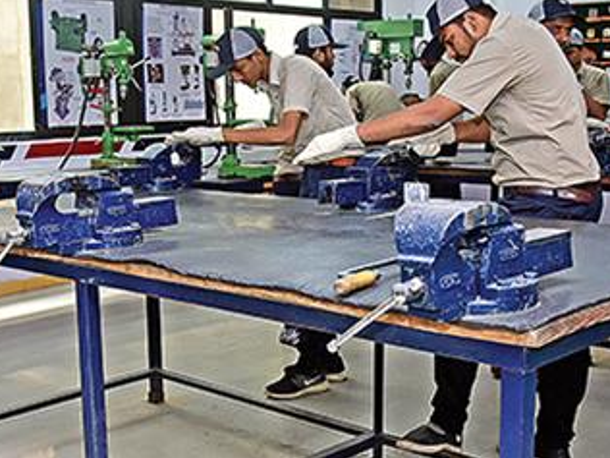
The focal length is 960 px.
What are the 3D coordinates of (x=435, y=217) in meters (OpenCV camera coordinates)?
(0.22, -0.02, 1.60)

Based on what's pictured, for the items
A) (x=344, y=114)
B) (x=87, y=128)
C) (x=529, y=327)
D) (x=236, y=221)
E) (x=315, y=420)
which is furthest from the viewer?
(x=87, y=128)

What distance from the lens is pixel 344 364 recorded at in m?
4.31

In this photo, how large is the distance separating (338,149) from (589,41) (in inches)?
217

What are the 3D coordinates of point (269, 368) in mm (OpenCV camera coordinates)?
(-165, 637, 4353)

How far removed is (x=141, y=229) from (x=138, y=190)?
4.51ft

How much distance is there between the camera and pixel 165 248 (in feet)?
7.70

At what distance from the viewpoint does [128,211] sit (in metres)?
2.36

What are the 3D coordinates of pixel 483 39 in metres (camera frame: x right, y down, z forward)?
(0.53, -0.56, 2.85)

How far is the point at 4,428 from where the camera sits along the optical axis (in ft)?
11.9

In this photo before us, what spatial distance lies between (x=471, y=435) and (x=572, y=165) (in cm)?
104

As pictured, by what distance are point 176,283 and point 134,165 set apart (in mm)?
2089

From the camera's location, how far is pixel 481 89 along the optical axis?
276 cm

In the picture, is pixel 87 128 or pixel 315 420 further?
pixel 87 128

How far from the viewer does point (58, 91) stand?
6.13m

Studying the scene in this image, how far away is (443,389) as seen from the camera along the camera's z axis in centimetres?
310

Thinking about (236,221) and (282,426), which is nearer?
(236,221)

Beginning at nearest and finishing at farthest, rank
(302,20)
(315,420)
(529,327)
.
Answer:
(529,327), (315,420), (302,20)

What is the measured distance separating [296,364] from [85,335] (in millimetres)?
1833

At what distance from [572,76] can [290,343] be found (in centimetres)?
197

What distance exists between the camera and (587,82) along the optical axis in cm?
598

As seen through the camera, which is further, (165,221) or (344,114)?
(344,114)

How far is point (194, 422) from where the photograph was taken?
12.0 ft
